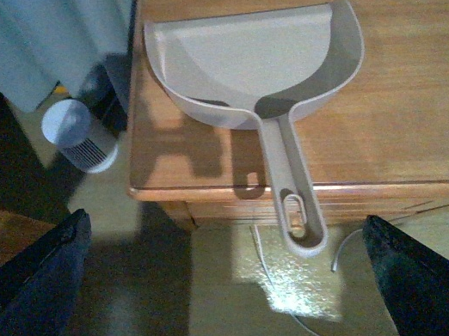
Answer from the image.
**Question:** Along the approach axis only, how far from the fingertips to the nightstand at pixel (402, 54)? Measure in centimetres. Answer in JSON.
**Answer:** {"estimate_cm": 31.1}

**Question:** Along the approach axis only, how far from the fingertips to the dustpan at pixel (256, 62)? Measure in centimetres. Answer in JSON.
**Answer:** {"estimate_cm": 31.9}

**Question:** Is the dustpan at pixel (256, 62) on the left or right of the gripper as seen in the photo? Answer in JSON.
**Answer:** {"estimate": "right"}

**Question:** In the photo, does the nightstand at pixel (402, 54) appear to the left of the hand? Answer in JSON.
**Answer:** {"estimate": false}

